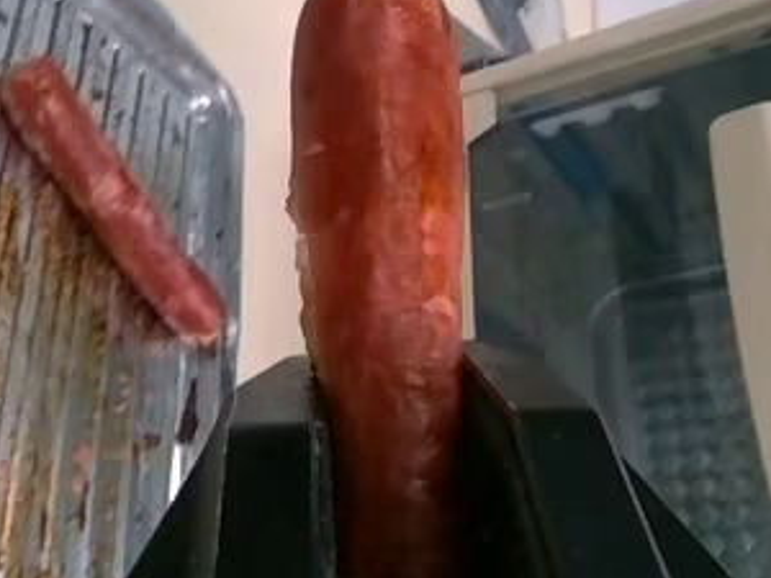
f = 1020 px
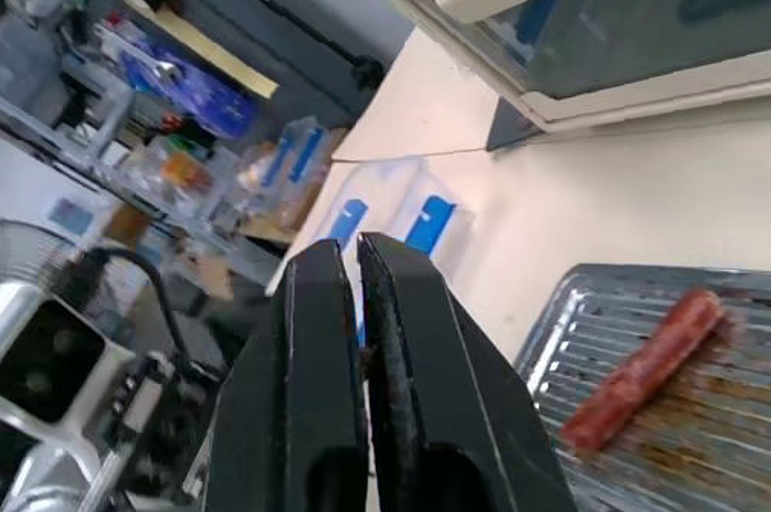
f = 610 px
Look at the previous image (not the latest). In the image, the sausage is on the left.
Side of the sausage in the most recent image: right.
